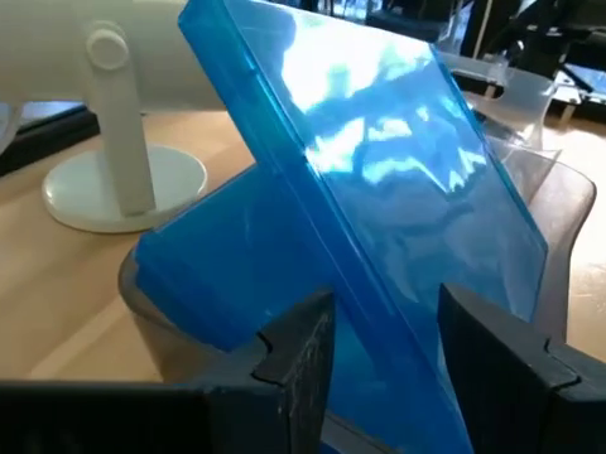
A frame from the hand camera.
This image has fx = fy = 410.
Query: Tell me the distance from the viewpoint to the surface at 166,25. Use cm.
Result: About 21 centimeters
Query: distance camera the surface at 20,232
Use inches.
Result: About 10 inches
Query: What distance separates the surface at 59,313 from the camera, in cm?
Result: About 21 centimeters
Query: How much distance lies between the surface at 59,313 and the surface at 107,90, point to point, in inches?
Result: About 4 inches
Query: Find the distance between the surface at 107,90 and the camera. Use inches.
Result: About 8 inches
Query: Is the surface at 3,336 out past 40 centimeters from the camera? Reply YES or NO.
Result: NO
